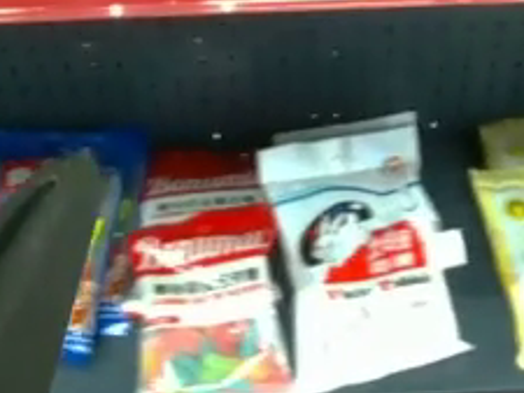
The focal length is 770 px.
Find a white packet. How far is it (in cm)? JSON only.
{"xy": [357, 217], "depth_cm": 64.3}
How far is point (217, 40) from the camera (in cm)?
67.8
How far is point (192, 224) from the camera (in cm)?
64.6
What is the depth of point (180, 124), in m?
0.748
